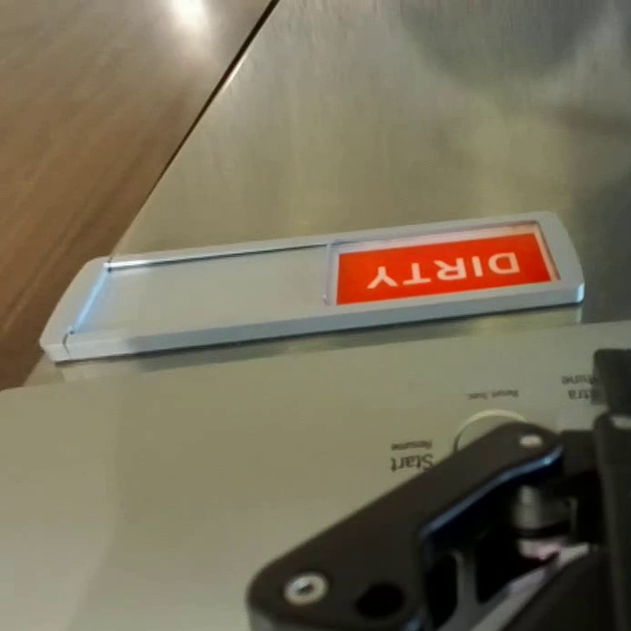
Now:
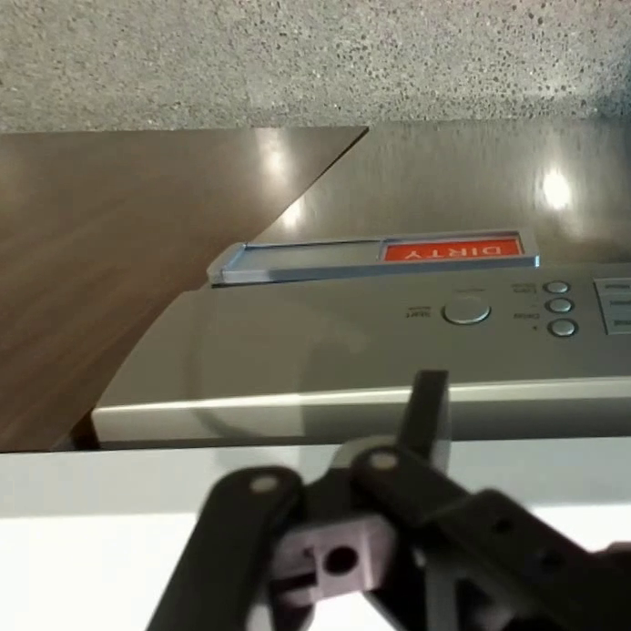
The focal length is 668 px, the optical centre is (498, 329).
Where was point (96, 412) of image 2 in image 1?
out of view
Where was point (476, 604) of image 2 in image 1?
on the gripper
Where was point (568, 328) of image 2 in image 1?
out of view
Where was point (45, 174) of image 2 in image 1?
out of view
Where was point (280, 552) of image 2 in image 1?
on the gripper
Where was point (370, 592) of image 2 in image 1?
on the gripper
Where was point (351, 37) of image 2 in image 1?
out of view
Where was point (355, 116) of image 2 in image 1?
out of view
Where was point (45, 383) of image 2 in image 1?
out of view
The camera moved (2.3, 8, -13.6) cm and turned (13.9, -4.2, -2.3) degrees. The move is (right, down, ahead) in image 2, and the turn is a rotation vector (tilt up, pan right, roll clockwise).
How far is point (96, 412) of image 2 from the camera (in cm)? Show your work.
In image 1: out of view, so can't triangulate
Estimated depth ~ 25.7 cm
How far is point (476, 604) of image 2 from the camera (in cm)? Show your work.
In image 1: it moves with the camera, so can't triangulate
Estimated depth ~ 9.8 cm
